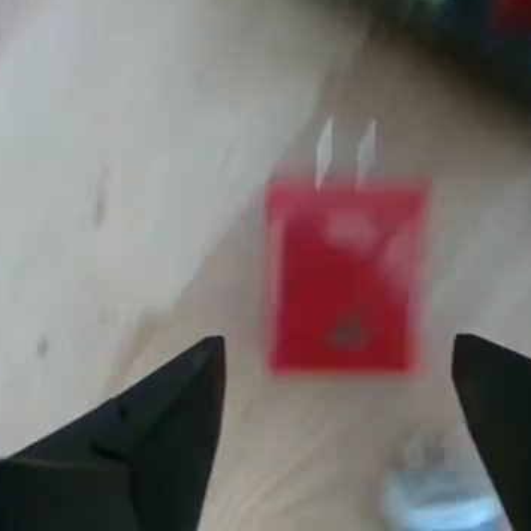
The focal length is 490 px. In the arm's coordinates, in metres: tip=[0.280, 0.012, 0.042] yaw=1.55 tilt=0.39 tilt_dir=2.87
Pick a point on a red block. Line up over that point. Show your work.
Red block: pixel (347, 274)
Spot straight below the gripper: (316, 335)
Offset right in the picture ≈ 0.009 m
Offset up in the picture ≈ 0.018 m
Picture right, in the arm's axes = (cos(yaw), sin(yaw)) = (cos(1.55), sin(1.55)) = (0.021, 1.000)
Picture up, in the arm's axes = (-sin(yaw), cos(yaw)) = (-1.000, 0.021)
Move = offset right × picture right + offset up × picture up = 0.009 × (0.021, 1.000) + 0.018 × (-1.000, 0.021) = (-0.018, 0.009) m
New position = tip + move = (0.280, 0.012) + (-0.018, 0.009) = (0.262, 0.021) m
Length of the move = √((-0.018)² + 0.009²) = 0.02012 m
Already lined up (within 0.02 m)? 0.02012 ≥ 0.02, so no
